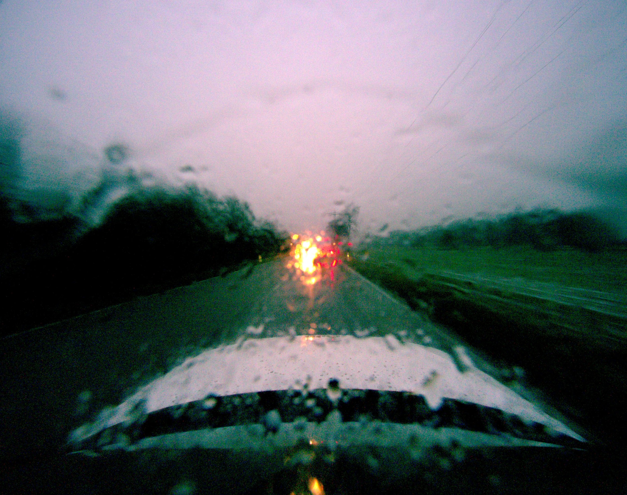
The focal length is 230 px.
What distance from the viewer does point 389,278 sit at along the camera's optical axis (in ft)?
33.9

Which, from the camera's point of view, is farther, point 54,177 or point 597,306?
point 597,306

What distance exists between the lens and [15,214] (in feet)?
28.9

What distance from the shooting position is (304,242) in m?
57.8

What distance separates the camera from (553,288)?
15.0m

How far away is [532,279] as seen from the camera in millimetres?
18478

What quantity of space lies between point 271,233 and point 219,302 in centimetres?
3874

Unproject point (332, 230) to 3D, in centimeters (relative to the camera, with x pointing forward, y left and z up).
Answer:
(5757, -355, 374)

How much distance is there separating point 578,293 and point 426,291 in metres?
12.9

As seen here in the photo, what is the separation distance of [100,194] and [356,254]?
20.0 meters

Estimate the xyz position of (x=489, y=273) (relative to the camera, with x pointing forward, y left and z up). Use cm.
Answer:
(2311, -1687, -271)

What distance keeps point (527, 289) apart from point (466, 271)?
11.6 metres

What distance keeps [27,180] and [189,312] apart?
34.2ft

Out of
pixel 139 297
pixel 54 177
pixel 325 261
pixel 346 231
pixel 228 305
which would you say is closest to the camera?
pixel 228 305

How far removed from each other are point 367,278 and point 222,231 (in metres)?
18.9

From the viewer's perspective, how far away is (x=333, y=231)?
2259 inches

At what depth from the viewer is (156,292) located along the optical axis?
26.8ft

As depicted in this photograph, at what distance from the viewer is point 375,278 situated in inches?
445

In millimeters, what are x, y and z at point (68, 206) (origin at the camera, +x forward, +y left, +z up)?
(9863, 10496, 1640)

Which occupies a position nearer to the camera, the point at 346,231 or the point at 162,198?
the point at 162,198

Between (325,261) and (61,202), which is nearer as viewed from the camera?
(61,202)

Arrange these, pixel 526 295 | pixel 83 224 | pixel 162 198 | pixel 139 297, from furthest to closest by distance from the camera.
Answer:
pixel 162 198 → pixel 526 295 → pixel 83 224 → pixel 139 297

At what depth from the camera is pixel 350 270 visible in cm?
2448
